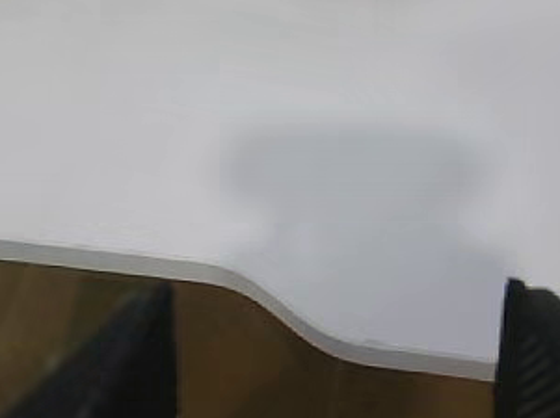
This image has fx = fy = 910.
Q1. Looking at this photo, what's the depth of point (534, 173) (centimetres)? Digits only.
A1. 35.3

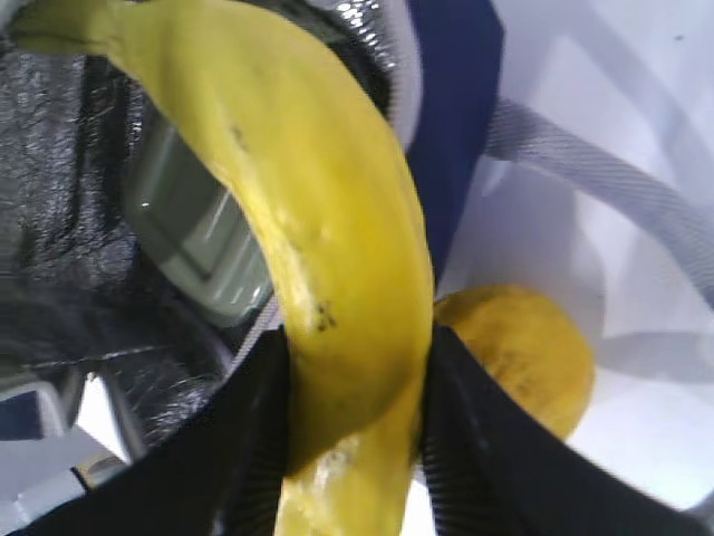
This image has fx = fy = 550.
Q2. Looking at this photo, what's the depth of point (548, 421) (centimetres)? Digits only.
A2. 18.0

